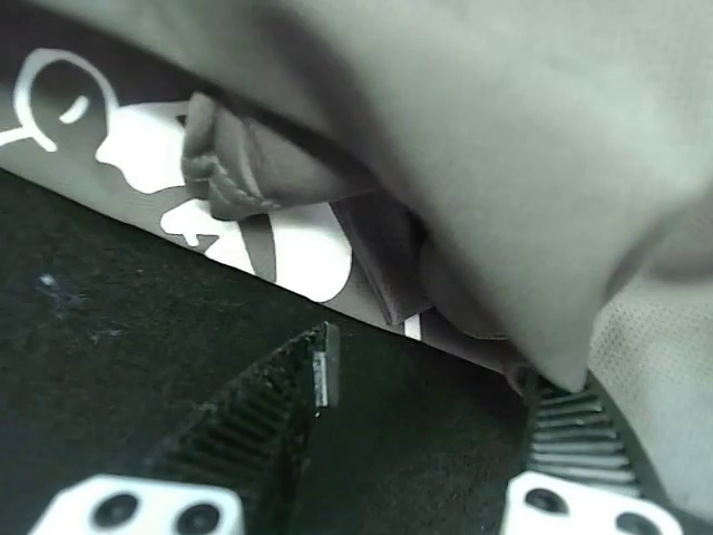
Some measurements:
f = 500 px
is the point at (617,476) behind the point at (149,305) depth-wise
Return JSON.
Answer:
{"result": false}
